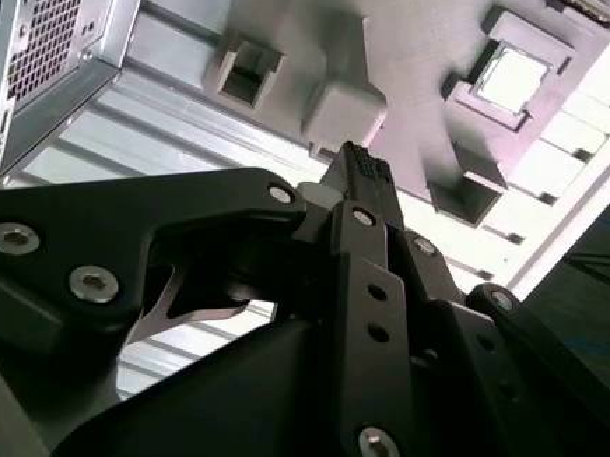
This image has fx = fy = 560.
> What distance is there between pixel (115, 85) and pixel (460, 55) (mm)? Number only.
230
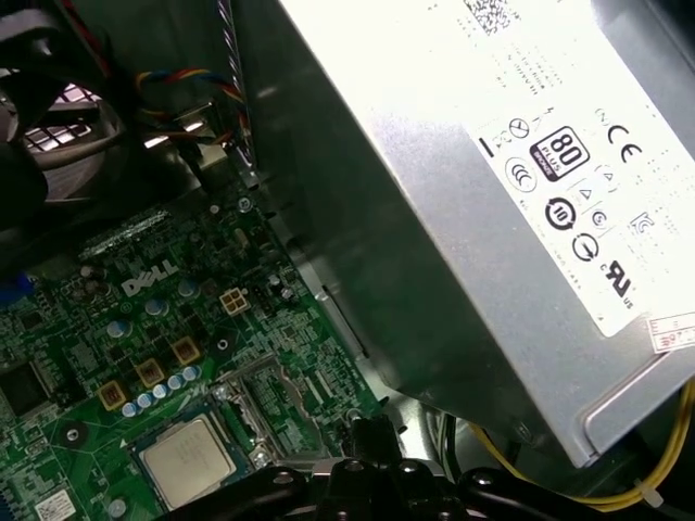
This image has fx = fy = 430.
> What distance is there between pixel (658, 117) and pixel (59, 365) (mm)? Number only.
239
